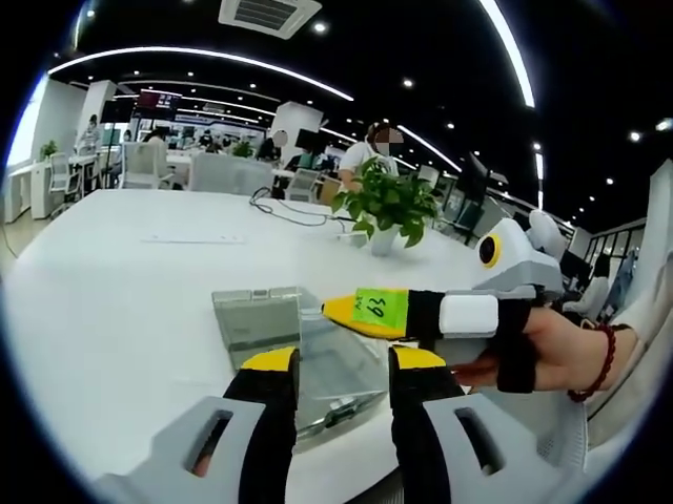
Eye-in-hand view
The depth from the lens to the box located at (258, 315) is 0.29 meters.
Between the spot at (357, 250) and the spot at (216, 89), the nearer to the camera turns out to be the spot at (357, 250).
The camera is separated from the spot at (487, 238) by 0.16 meters.
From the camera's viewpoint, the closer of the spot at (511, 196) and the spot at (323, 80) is the spot at (323, 80).
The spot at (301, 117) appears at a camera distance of 4.93 meters.
